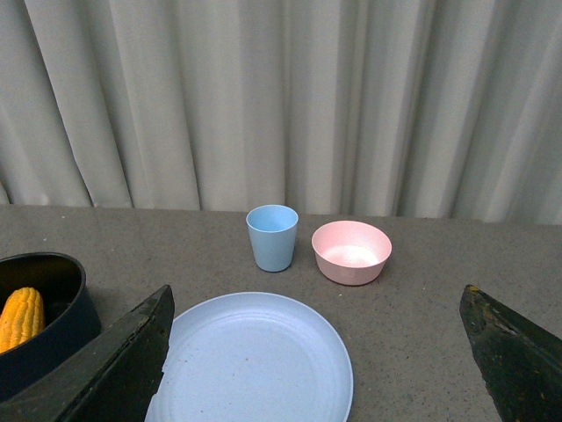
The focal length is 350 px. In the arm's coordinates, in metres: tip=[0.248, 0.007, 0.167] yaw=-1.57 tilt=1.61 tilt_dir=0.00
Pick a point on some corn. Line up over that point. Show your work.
Corn: pixel (22, 320)
Going straight down, the gripper lands: below the image
Error right in the image ≈ -0.318 m
Error up in the image ≈ 0.222 m
Image right, in the arm's axes = (cos(yaw), sin(yaw)) = (cos(-1.57), sin(-1.57)) = (0.001, -1.000)
Image up, in the arm's axes = (-sin(yaw), cos(yaw)) = (1.000, 0.001)
Move = error right · image right + error up · image up = -0.318 · (0.001, -1.000) + 0.222 · (1.000, 0.001) = (0.222, 0.318) m
New position = tip + move = (0.248, 0.007) + (0.222, 0.318) = (0.470, 0.325) m
Length of the move = √(0.222² + 0.318²) = 0.388 m
Lined up to begin with (within 0.02 m)? 0.388 ≥ 0.02, so no
